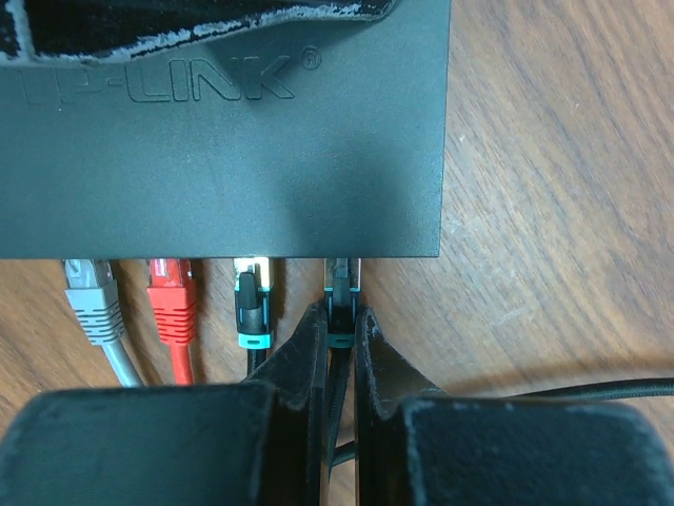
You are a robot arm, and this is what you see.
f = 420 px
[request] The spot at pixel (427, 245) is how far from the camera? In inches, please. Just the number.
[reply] 4.6
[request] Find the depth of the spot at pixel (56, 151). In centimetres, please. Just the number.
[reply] 11.4
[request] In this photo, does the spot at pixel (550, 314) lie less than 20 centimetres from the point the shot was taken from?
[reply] yes
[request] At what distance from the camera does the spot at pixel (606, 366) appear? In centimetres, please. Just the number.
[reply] 15.4
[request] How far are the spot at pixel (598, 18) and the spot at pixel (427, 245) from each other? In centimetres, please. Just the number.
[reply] 8.6
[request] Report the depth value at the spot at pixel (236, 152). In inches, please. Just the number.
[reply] 4.4
